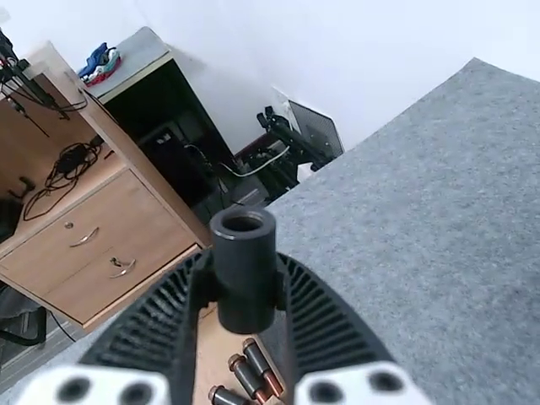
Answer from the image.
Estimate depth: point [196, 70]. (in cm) 147.4 centimetres.
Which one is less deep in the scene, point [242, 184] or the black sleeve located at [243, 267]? The black sleeve located at [243, 267].
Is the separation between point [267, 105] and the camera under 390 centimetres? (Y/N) Y.
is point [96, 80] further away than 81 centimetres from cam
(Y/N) Y.
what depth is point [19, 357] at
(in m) 1.644 metres.
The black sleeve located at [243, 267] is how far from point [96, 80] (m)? 1.489 metres.
